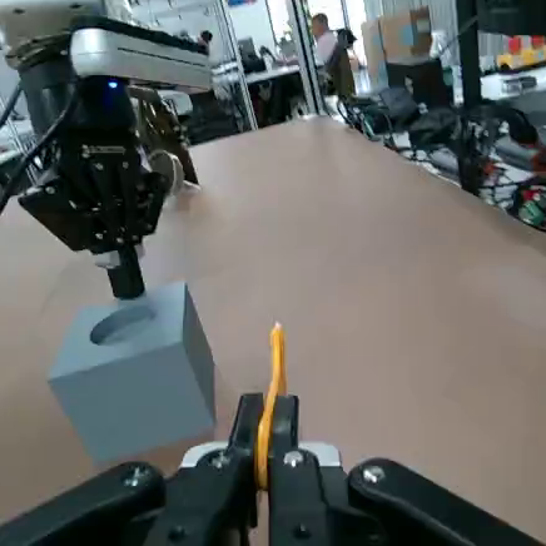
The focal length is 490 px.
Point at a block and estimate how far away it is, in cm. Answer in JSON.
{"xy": [137, 372], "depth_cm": 31.3}
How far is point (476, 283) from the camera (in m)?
0.441
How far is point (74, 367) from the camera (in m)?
0.309
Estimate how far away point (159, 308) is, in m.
0.355
